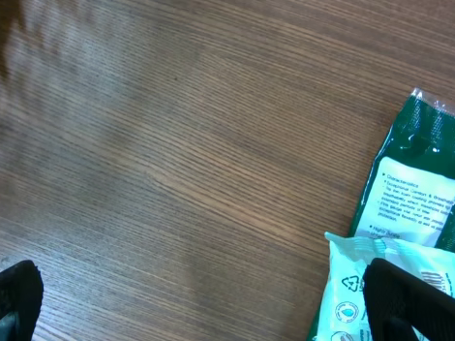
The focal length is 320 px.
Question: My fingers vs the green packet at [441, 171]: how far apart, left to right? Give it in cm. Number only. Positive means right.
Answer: +15.3

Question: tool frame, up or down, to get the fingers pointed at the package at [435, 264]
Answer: down

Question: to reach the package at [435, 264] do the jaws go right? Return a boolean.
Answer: true

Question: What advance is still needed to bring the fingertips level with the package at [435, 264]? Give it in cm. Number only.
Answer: 7.0

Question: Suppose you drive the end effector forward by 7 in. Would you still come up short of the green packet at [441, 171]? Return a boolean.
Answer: false

